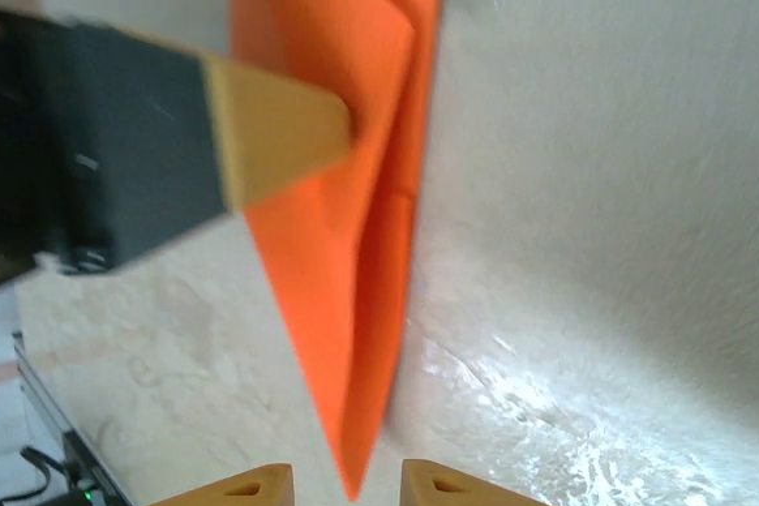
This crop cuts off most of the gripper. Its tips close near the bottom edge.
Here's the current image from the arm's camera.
Q: How would the gripper need to translate, in its own coordinates, for its tips to touch the orange sheet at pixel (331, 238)?
A: Left by 0.6 cm, then up by 1.7 cm, then forward by 8.4 cm
